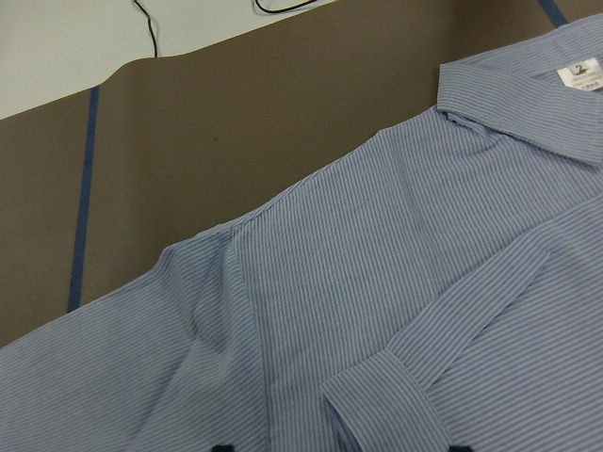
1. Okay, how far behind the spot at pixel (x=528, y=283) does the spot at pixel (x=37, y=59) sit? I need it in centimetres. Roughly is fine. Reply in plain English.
The camera's distance to the spot at pixel (x=37, y=59) is greater than its distance to the spot at pixel (x=528, y=283) by 43 centimetres.
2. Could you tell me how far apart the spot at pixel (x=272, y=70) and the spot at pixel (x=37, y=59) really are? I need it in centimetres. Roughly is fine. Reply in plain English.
In the real scene, the spot at pixel (x=272, y=70) and the spot at pixel (x=37, y=59) are separated by 50 centimetres, point to point.
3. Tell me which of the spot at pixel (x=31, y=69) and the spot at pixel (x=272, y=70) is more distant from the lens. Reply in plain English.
Between the spot at pixel (x=31, y=69) and the spot at pixel (x=272, y=70), the greater distance from the camera belongs to the spot at pixel (x=31, y=69).
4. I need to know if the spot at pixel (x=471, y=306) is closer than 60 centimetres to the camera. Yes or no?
Yes
